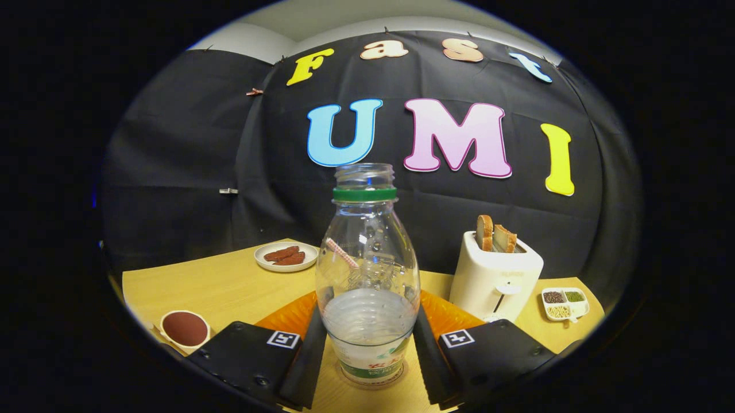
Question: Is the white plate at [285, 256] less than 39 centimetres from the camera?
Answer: no

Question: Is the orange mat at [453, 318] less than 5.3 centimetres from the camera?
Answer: no

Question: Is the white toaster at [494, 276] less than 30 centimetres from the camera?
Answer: yes

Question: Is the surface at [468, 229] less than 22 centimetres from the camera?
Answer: no

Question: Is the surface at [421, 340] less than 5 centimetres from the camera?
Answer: no

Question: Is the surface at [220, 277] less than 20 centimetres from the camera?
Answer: no

